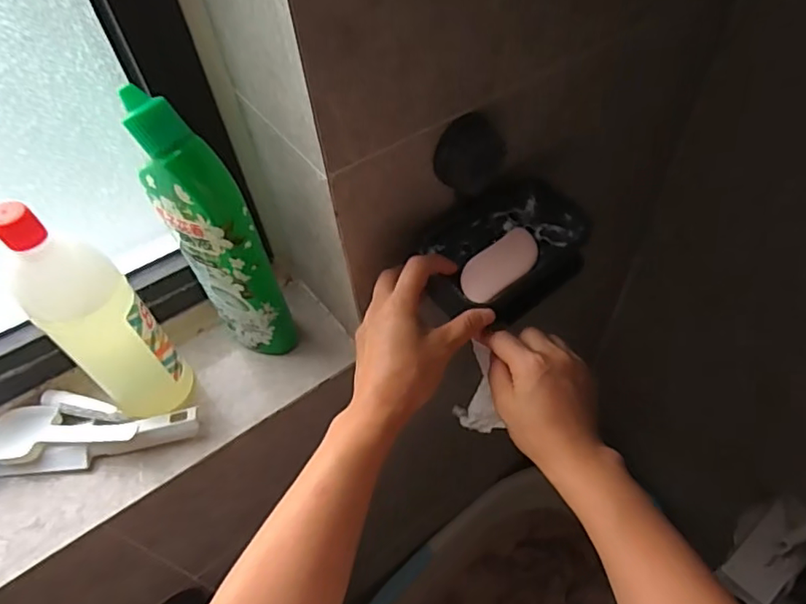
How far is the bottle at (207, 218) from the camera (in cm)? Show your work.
Edges: (128, 83), (288, 353)
Actual size ≈ 24.7 cm
Size in pixels = √((288 - 128)² + (353 - 83)²) = 314 px
Focal length ≈ 560 px
Distance from the camera = focal length · actual size / size in pixels = 560 · 24.7 / 314 = 44.1 cm
